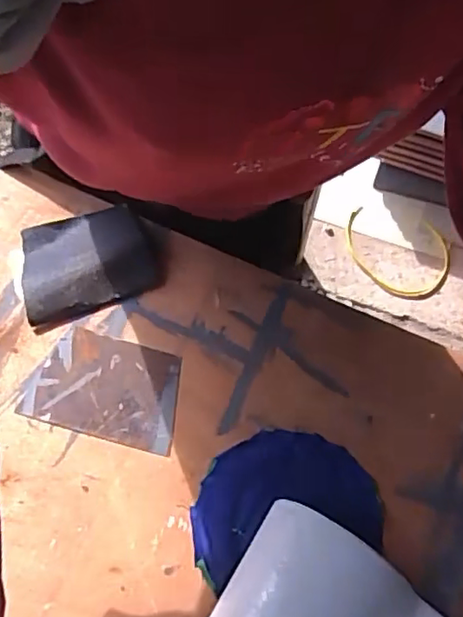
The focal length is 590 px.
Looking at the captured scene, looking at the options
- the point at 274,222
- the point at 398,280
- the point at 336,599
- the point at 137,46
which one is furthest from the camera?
the point at 398,280

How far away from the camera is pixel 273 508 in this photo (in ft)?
1.769

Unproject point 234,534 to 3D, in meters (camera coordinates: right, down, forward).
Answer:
(0.003, 0.202, 0.532)

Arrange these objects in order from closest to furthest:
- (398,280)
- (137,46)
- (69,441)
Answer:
(137,46) → (69,441) → (398,280)

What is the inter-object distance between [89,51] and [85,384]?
0.407 meters

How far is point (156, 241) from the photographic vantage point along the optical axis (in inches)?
25.27

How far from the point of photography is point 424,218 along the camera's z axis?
1.526m

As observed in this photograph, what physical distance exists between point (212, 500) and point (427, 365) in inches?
10.52

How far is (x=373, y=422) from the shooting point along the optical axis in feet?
1.964

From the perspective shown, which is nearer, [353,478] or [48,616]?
[48,616]

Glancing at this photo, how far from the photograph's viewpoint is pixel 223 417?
0.580 metres

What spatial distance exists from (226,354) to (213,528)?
0.170m

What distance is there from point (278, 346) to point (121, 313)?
167 millimetres

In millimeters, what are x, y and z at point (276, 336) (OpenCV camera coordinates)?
(48, 30, 625)

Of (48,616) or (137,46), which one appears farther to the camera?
(48,616)

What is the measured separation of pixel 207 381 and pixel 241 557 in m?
0.166

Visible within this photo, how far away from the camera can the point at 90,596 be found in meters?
0.504

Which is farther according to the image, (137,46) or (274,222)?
(274,222)

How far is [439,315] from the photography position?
1.469 m

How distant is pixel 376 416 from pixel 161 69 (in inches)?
18.09

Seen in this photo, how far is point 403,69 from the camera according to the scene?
0.834 ft

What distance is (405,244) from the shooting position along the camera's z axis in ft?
5.000

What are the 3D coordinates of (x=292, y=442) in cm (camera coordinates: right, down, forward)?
(5.9, 13.0, 57.5)
